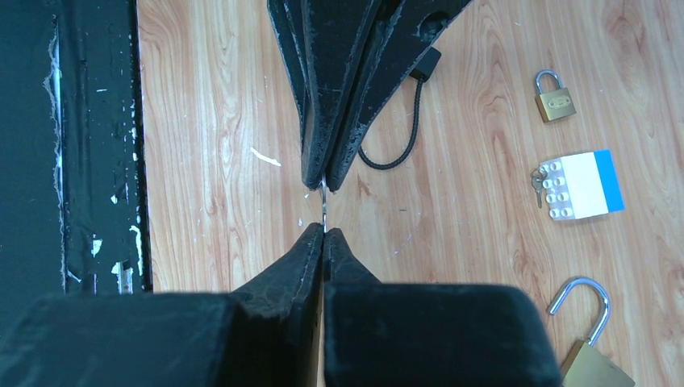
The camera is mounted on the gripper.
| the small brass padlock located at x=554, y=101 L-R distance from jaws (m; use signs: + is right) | +0.242 |
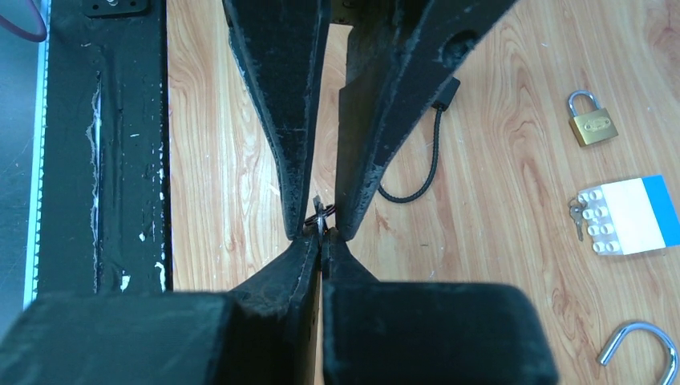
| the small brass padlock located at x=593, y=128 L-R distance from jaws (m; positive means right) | +0.264 |
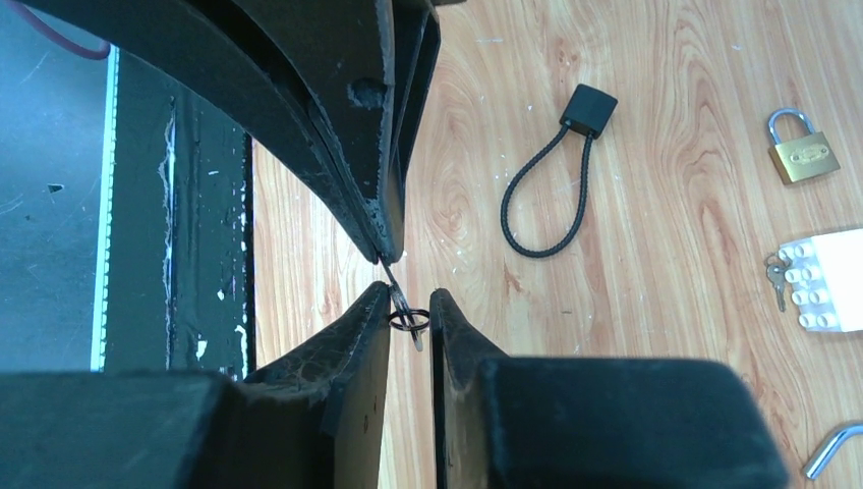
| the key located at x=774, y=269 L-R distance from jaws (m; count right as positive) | +0.261 |
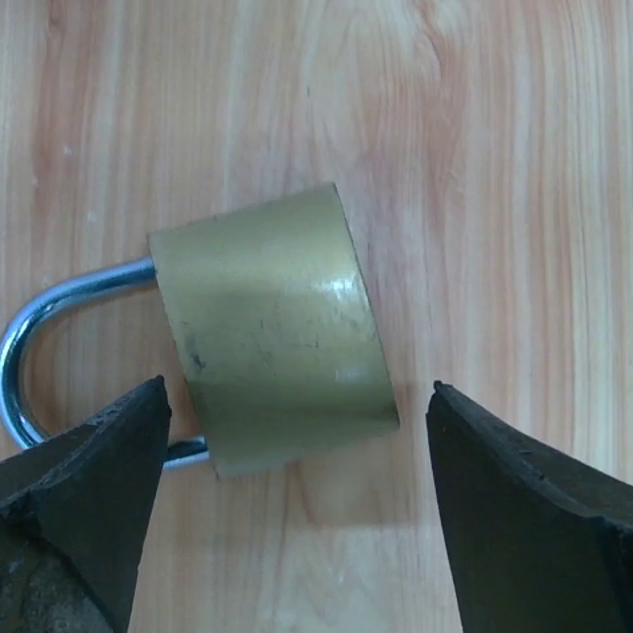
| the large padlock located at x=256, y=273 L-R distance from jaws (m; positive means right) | -0.010 |
